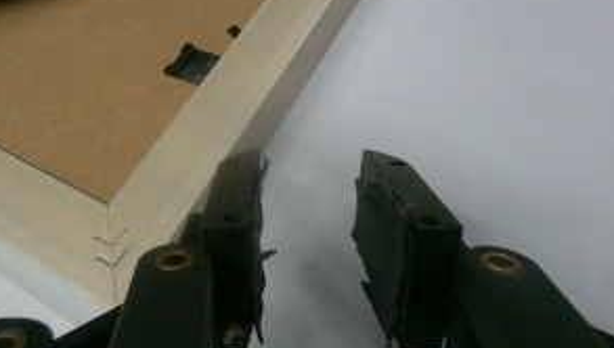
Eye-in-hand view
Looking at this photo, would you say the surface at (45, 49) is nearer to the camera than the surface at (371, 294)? No
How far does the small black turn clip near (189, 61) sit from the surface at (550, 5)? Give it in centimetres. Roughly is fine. 13
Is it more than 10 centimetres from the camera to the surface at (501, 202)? Yes
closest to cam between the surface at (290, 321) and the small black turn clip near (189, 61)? surface at (290, 321)
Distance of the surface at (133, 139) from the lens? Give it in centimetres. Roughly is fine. 13
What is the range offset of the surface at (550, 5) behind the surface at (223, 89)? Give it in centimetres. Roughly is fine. 3
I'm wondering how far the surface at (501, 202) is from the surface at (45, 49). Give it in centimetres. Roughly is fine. 17
